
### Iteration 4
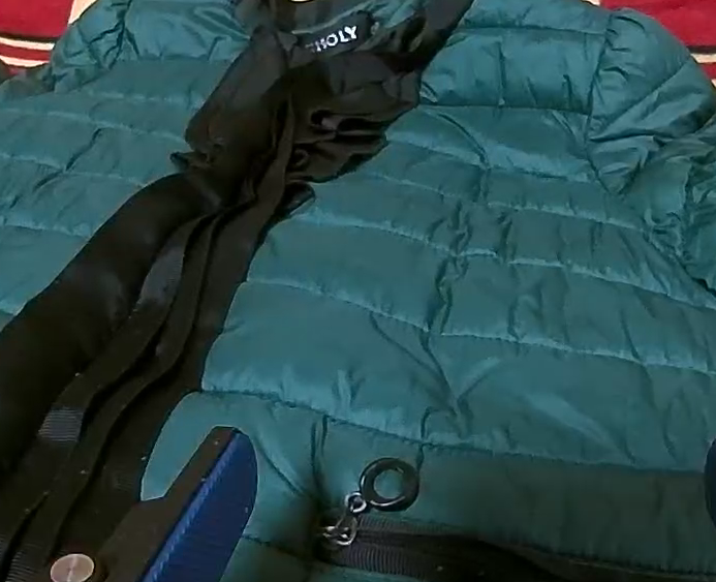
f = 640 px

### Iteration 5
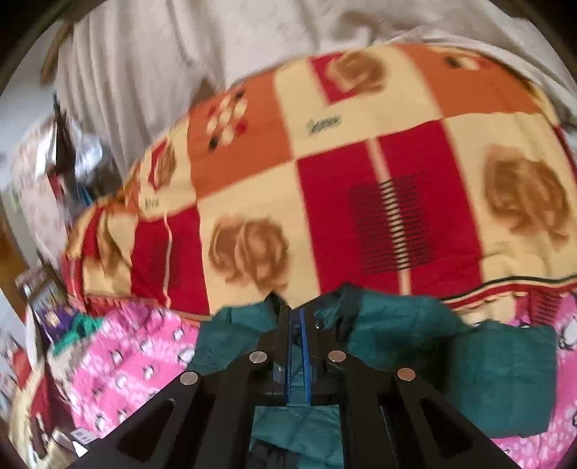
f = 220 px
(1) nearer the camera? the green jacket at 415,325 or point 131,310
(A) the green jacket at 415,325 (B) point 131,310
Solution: A
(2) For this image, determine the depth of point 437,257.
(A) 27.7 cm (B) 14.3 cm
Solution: A
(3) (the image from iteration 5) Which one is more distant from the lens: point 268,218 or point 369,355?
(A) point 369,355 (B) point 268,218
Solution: B
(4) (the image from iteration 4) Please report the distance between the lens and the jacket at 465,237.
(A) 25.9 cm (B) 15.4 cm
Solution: A
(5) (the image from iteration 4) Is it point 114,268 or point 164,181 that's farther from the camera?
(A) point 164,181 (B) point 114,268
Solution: A
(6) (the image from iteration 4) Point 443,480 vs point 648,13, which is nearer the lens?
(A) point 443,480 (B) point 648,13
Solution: A
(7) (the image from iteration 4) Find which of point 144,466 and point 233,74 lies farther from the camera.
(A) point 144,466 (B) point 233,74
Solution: B
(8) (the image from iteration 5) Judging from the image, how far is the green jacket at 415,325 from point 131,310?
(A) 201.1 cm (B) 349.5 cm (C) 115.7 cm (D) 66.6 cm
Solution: D
